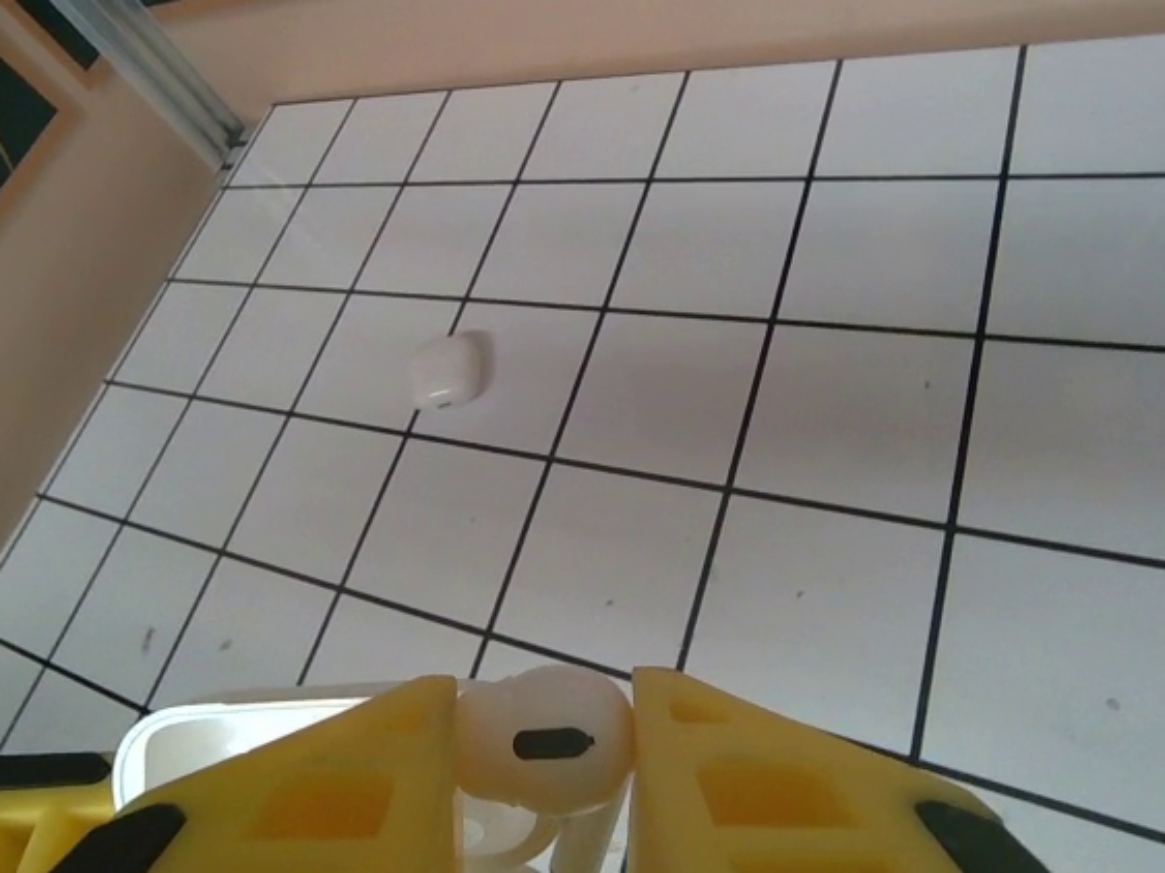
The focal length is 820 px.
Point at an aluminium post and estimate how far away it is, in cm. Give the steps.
Pixel: (104, 17)
Edge pixels: (93, 45), (140, 1)
Apparent span = √((140 − 93)² + (45 − 1)²) = 64 px
Real span ≈ 5.5 cm
Distance = focal length × real span / apparent span = 820 × 5.5 / 64 = 70.5 cm
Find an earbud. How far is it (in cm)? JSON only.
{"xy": [524, 718], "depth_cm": 8.7}
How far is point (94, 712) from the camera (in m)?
0.49
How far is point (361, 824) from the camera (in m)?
0.07
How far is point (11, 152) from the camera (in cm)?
64.5
